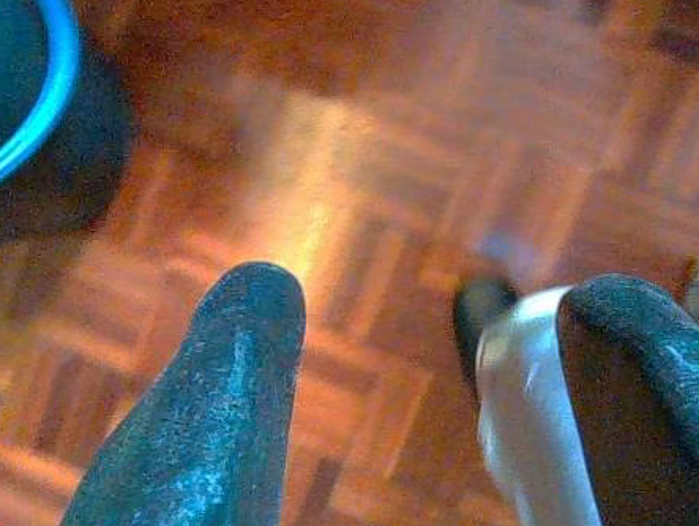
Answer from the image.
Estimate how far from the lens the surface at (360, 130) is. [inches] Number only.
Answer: 26.5
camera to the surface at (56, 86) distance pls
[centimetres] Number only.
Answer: 44.3
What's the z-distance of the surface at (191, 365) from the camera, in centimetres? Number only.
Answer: 7.0
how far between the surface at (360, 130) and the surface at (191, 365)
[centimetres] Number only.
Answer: 62.2
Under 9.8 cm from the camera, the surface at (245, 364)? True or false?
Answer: True.
